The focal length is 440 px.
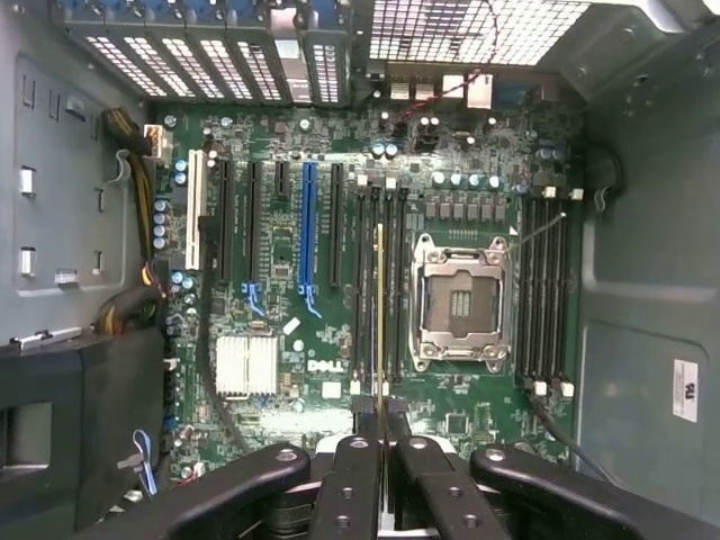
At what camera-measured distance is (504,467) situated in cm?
9.5

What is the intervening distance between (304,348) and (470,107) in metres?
0.211

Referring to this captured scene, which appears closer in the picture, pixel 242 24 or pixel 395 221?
pixel 242 24

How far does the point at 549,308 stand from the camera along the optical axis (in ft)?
1.101

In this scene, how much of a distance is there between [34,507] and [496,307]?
0.978 feet

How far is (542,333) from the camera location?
0.337 meters

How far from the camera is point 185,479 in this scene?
1.097 ft

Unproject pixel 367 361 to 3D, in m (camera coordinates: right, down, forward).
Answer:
(0.006, 0.065, 0.334)

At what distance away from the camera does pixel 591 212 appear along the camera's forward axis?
13.11 inches

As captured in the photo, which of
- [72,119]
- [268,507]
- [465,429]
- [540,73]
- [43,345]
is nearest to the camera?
[268,507]

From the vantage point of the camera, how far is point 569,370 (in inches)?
13.35

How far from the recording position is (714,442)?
0.214 metres

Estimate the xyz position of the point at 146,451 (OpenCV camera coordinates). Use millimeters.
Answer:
(-118, 98, 245)

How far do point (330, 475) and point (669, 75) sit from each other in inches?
10.77

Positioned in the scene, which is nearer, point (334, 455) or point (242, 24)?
point (334, 455)

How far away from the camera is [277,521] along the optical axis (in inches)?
3.65

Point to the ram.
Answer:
[381,305]

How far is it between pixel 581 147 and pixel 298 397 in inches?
11.34

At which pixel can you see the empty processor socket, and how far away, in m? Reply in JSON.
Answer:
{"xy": [460, 302], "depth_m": 0.335}
